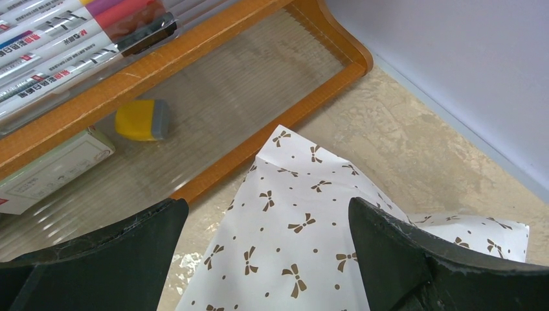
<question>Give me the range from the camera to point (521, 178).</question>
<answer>34.1 cm</answer>
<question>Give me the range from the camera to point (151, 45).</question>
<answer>18.6 cm</answer>
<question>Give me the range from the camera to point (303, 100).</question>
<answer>33.4 cm</answer>
